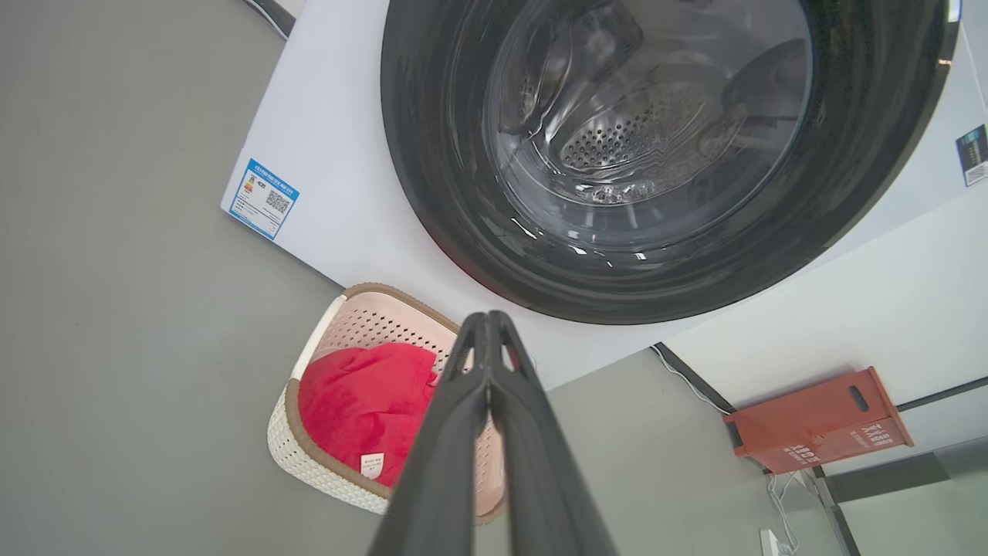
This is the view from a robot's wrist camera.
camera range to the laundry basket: 51.8cm
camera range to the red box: 130.2cm
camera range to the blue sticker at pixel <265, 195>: 50.7cm
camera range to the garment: 45.5cm
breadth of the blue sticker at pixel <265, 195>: 7.2cm
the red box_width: 29.2cm
